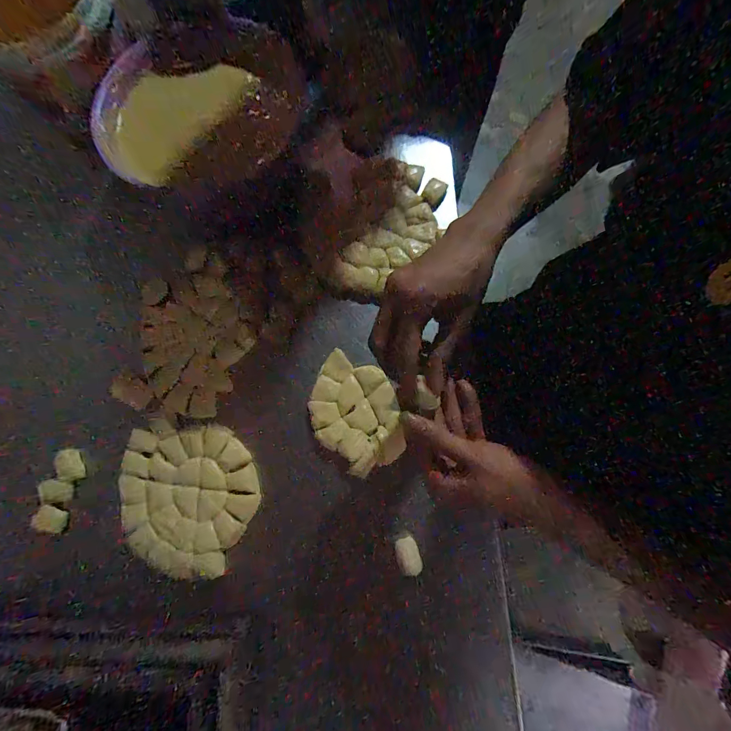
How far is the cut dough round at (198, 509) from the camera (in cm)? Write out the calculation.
Edge pixels: (193, 426), (193, 580)
True size ≈ 20.0 cm
Size in the image = 580 - 426 = 154 px
Focal length ≈ 370 px
Depth = focal length · true size / size in the image = 370 · 20.0 / 154 = 48.1 cm
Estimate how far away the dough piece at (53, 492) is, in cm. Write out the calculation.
Edge pixels: (37, 490), (74, 490)
True size ≈ 4.9 cm
Size in the image = 74 - 37 = 37 px
Depth = focal length · true size / size in the image = 370 · 4.9 / 37 = 49.0 cm
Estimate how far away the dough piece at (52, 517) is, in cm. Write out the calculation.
Edge pixels: (30, 520), (68, 520)
True size ≈ 5.0 cm
Size in the image = 68 - 30 = 38 px
Depth = focal length · true size / size in the image = 370 · 5.0 / 38 = 48.7 cm
